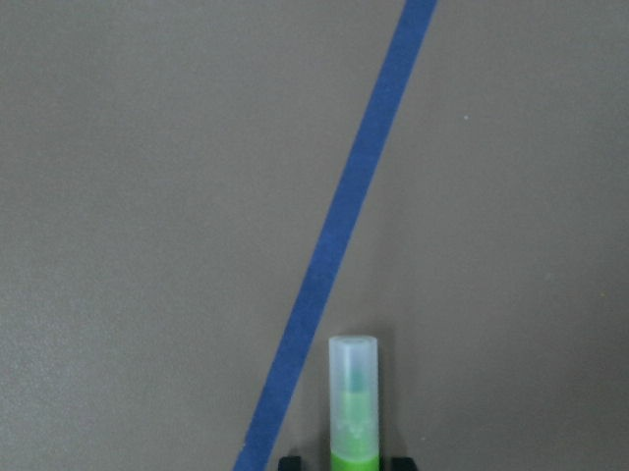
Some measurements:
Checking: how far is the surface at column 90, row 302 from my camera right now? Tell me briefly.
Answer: 15.7 cm.
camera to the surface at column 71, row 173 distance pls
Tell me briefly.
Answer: About 15.7 cm.
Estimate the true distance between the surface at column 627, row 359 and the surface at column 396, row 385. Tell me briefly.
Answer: 8.0 cm
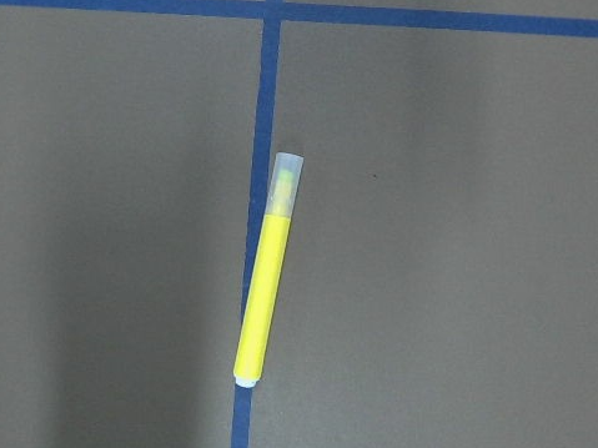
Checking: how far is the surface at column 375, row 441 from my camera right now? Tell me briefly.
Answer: 33.6 cm.
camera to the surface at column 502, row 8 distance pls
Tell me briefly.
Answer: About 33.4 cm.
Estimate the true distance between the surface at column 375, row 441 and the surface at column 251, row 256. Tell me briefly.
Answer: 12.9 cm
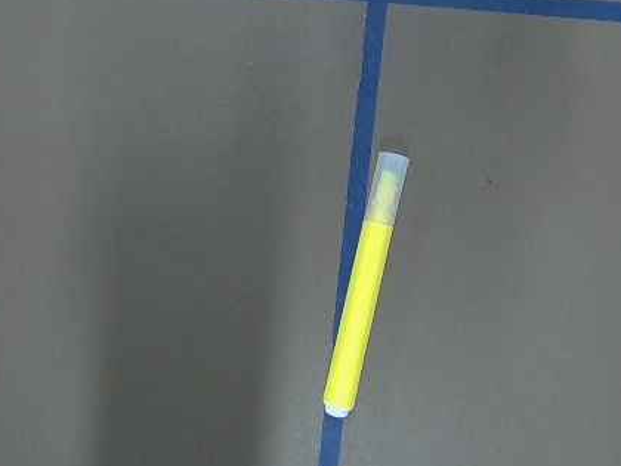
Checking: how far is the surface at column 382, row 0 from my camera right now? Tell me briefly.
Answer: 34.5 cm.
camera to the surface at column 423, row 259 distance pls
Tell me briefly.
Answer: About 35.0 cm.
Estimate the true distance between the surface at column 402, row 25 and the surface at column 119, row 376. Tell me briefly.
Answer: 23.4 cm
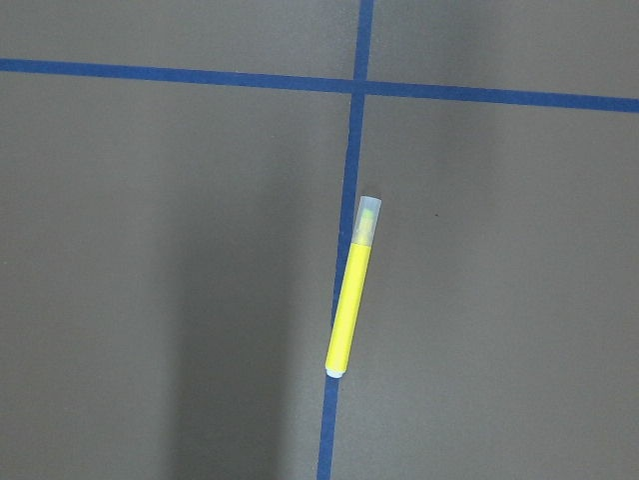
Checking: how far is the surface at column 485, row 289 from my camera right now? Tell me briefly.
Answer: 34.1 cm.
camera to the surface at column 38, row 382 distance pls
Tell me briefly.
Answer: About 36.3 cm.
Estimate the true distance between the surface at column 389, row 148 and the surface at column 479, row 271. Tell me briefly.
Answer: 11.3 cm
